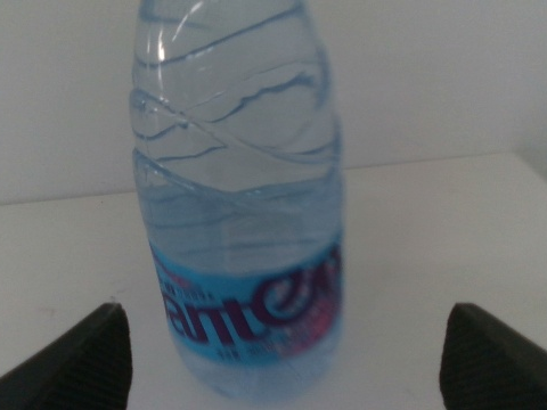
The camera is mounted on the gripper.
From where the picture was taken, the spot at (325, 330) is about 7 inches away.
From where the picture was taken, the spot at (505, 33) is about 11 inches away.
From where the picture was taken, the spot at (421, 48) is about 11 inches away.
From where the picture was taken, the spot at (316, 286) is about 6 inches away.
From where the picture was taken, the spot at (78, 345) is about 4 inches away.
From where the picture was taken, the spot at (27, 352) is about 8 inches away.
